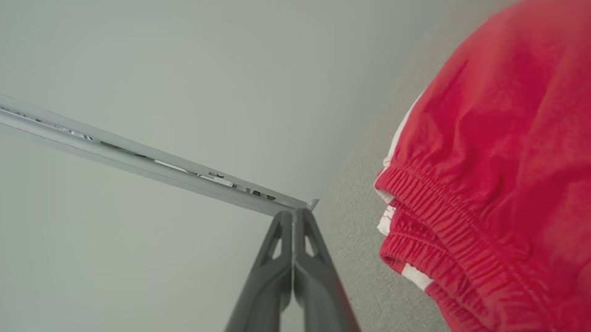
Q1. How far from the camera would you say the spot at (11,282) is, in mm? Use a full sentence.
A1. The distance from the camera to the spot at (11,282) is 861 millimetres.

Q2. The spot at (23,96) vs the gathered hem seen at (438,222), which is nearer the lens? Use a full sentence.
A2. The spot at (23,96) and the gathered hem seen at (438,222) differ in depth, and the closer of them is the gathered hem seen at (438,222).

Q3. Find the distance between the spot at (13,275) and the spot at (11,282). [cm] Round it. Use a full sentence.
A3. The distance separating the spot at (13,275) and the spot at (11,282) is roughly 3 centimetres.

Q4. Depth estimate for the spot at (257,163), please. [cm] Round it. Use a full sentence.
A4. In camera coordinates, the spot at (257,163) has a depth of 74 centimetres.

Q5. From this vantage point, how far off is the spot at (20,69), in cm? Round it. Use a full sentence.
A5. From where the picture was taken, the spot at (20,69) is about 62 centimetres away.

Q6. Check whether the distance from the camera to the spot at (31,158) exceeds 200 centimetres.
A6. no

